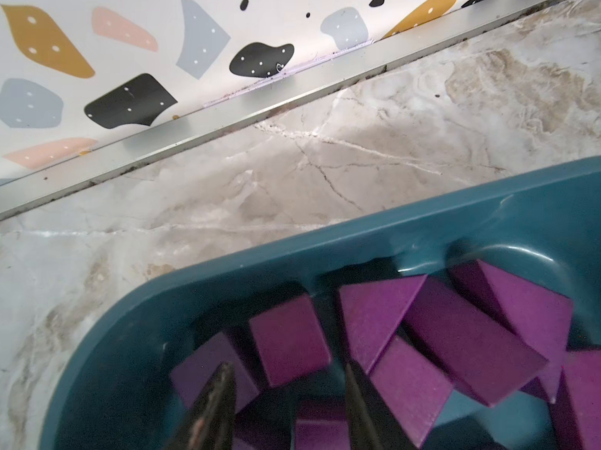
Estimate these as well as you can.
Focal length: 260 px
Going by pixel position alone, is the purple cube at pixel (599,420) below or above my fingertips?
Below.
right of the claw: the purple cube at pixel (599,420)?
Yes.
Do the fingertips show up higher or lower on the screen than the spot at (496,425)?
Higher.
